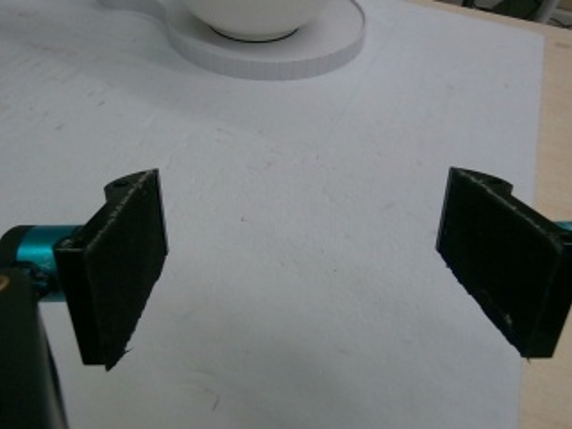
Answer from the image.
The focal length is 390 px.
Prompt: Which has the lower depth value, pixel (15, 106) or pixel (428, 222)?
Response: Pixel (428, 222)

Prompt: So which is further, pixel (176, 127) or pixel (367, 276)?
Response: Pixel (176, 127)

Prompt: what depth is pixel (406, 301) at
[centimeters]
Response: About 17.5 cm

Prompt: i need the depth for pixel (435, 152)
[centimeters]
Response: About 24.2 cm

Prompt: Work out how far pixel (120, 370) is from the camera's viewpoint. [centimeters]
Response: About 14.7 cm

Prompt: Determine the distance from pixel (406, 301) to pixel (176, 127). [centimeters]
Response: About 16.8 cm

